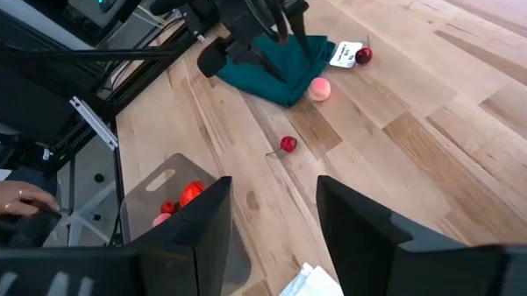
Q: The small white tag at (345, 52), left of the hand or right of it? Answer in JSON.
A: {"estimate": "right"}
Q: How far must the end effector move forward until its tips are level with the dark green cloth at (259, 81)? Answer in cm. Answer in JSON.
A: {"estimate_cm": 40.6}
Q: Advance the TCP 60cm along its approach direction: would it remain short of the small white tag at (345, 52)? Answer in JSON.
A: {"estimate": false}
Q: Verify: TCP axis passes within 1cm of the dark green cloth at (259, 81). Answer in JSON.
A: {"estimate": false}
